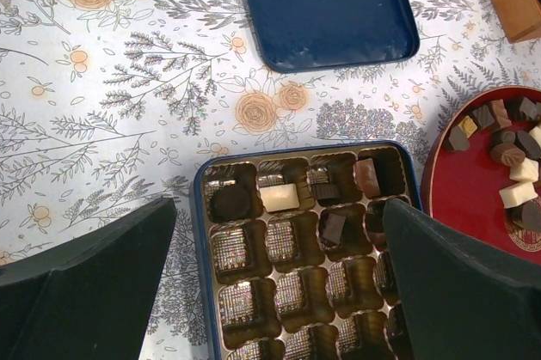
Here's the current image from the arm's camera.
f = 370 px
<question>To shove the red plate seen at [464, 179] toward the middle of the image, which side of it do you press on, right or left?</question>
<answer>right</answer>
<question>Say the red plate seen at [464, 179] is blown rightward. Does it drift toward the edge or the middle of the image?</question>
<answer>the edge</answer>
